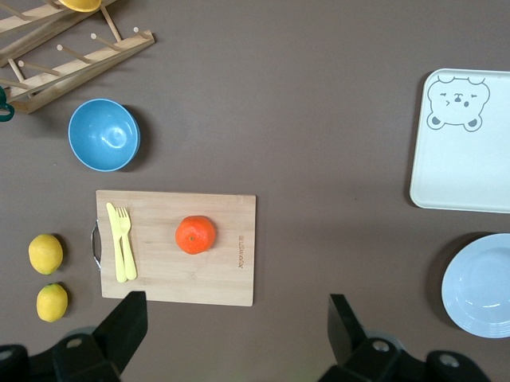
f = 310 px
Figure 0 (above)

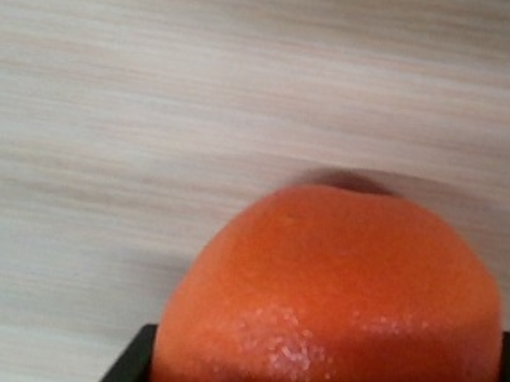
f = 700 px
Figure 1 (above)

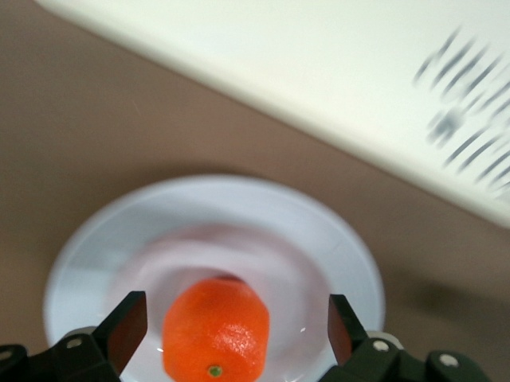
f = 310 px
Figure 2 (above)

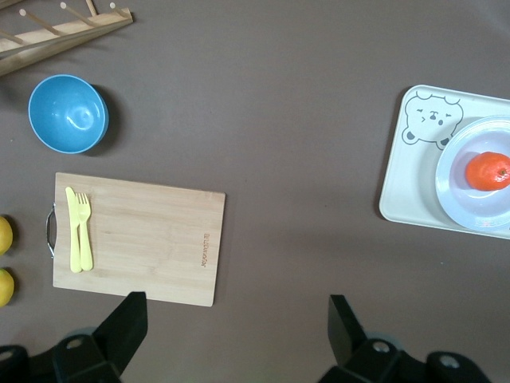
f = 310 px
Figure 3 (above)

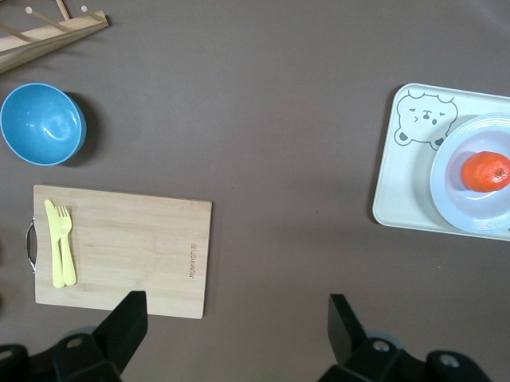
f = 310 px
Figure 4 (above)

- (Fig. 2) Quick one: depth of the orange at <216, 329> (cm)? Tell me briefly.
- 17.3 cm or so.
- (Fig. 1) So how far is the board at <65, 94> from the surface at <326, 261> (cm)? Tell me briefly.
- approx 7.8 cm
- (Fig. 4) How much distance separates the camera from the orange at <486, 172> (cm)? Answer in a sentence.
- Its depth is about 52.6 cm.
